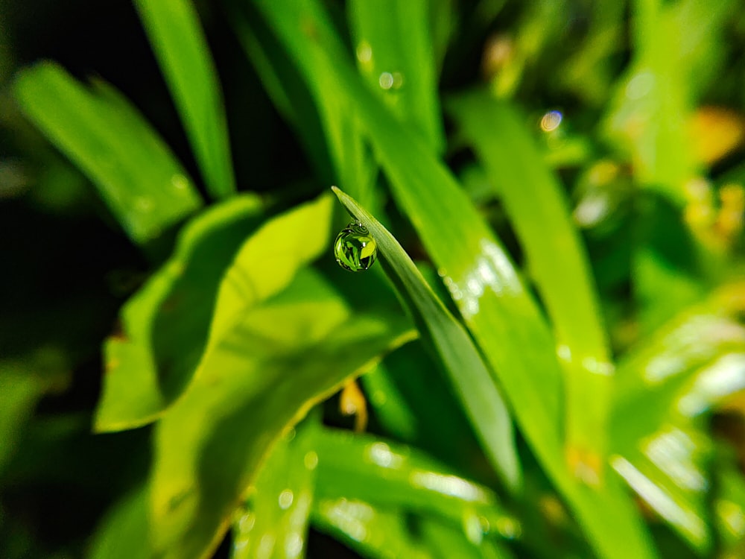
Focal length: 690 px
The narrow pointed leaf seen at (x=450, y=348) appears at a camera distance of 5 centimetres.
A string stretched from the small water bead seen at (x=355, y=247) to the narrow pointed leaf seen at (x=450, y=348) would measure 1 centimetre.
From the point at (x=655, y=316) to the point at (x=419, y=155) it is 3 centimetres.
